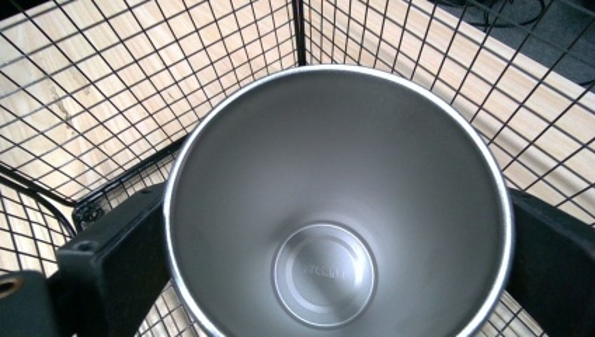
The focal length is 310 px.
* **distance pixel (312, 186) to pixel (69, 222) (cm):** 18.5
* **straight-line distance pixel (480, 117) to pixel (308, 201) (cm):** 17.6
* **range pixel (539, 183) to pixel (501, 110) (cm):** 6.1
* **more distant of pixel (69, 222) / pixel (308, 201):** pixel (69, 222)
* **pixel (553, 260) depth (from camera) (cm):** 6.0
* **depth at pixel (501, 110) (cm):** 22.9
